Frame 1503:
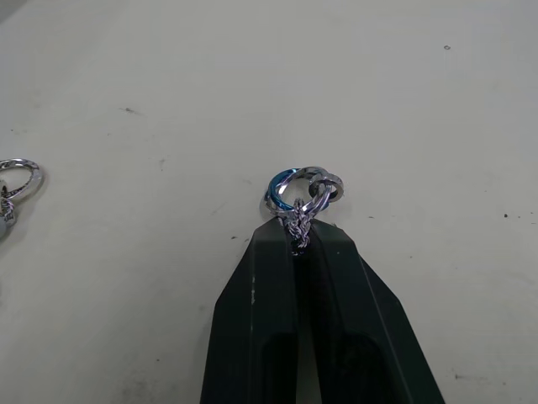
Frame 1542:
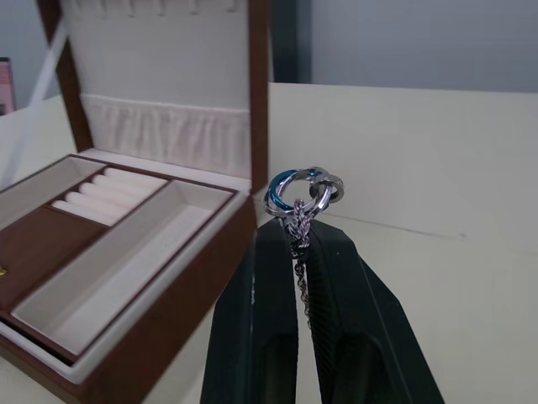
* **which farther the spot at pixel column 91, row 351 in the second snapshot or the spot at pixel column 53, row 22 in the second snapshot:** spot at pixel column 53, row 22 in the second snapshot
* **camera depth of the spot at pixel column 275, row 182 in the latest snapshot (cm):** 10.9
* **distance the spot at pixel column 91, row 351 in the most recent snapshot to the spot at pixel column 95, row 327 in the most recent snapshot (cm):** 3.8
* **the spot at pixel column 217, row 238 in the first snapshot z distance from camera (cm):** 10.0
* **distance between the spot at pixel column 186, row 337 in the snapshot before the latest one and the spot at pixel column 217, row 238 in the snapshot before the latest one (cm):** 2.9
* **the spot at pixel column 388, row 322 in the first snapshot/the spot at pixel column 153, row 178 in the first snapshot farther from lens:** spot at pixel column 153, row 178 in the first snapshot
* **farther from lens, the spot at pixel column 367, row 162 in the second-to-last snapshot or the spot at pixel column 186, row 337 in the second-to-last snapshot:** spot at pixel column 367, row 162 in the second-to-last snapshot
